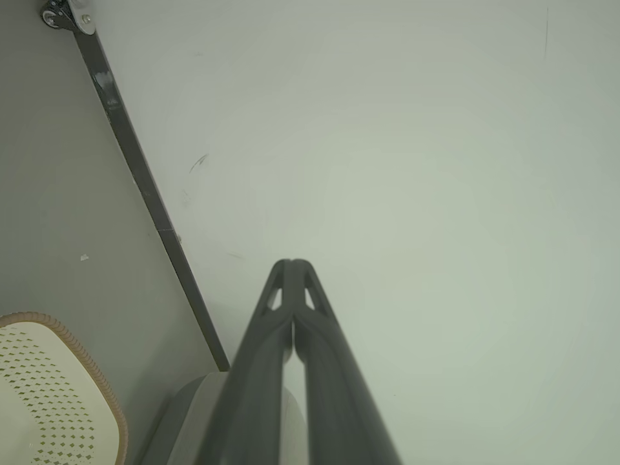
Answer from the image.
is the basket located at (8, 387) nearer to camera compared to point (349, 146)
yes
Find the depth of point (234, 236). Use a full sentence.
From the lens, point (234, 236) is about 77.9 centimeters away.
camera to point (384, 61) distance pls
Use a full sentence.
Along the camera's viewing axis, point (384, 61) is 56.1 centimeters out.
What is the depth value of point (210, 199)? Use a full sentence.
The distance from the camera to point (210, 199) is 73.0 centimeters.
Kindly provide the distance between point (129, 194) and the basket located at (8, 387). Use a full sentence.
The straight-line distance between point (129, 194) and the basket located at (8, 387) is 42.0 centimeters.
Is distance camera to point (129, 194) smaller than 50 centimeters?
no
